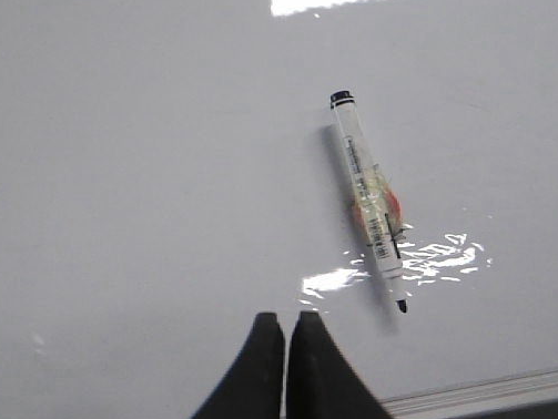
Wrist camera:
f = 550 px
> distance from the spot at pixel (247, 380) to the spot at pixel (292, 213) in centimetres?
26.0 cm.
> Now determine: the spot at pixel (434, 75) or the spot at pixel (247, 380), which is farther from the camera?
The spot at pixel (434, 75).
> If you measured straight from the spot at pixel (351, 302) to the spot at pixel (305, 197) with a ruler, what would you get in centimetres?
7.0 cm.
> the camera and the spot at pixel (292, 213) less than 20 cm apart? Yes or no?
No.
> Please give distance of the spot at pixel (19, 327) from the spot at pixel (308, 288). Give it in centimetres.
17.2 cm.
